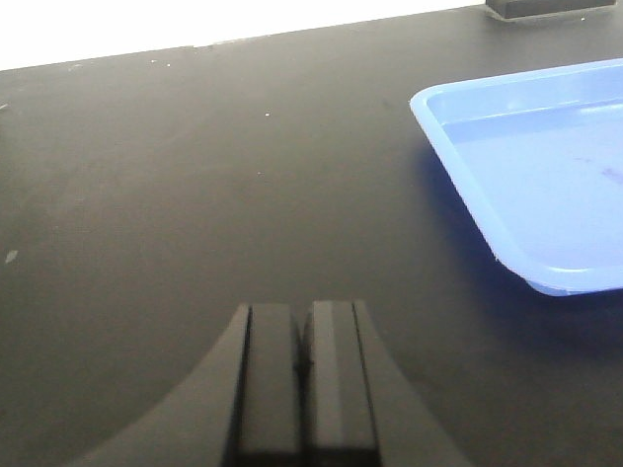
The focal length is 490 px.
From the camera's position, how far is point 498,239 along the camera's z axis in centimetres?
27.4

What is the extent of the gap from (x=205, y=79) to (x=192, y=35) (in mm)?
162

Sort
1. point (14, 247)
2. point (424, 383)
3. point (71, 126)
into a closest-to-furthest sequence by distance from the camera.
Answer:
point (424, 383), point (14, 247), point (71, 126)

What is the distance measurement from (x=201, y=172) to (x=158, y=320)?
17.3cm

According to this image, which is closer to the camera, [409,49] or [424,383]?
[424,383]

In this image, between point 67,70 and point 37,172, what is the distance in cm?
31.0

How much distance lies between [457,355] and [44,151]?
17.88 inches

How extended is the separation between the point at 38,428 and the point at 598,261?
0.318m

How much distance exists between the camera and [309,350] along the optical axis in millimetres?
94

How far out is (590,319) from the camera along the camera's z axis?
0.258 meters

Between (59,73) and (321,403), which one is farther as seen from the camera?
(59,73)

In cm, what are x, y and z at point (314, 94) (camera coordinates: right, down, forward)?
(0.3, -15.6, 53.9)

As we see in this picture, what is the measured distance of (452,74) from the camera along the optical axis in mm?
537

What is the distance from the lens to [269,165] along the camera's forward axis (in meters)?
0.426

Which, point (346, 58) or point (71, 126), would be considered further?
point (346, 58)

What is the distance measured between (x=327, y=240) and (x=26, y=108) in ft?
1.604

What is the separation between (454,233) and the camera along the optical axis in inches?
12.73

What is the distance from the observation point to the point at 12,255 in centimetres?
36.4

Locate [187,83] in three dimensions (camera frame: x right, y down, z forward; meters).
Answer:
(-0.158, -0.191, 0.611)

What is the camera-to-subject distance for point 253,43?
706mm

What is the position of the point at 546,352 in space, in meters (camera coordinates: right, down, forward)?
(0.115, 0.058, 0.247)

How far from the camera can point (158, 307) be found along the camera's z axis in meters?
0.303

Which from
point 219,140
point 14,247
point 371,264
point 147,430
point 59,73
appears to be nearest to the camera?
point 147,430
